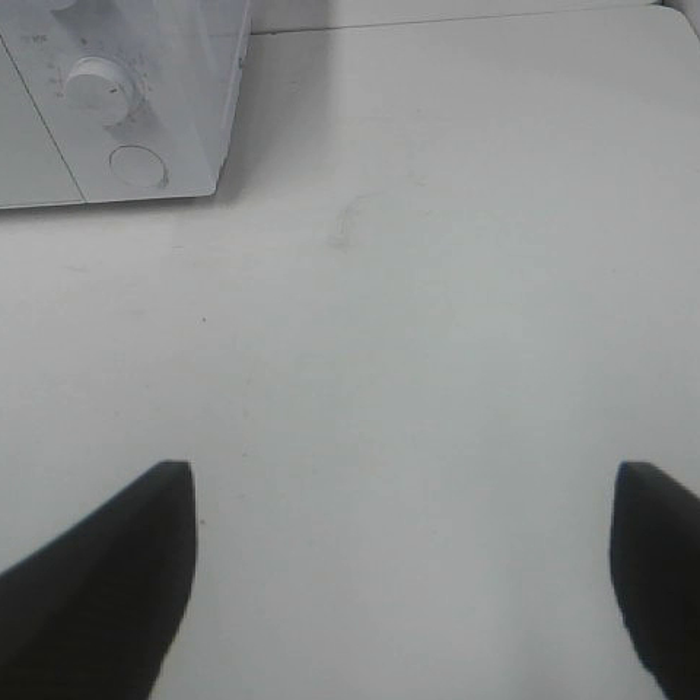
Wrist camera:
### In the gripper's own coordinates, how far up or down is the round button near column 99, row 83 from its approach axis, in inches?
up 1.9

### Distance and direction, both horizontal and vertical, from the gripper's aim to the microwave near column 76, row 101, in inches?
left 7.4, up 1.5

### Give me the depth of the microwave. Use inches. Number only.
17.2

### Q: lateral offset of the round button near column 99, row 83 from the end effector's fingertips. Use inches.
left 6.7

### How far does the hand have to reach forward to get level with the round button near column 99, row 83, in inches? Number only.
13.9

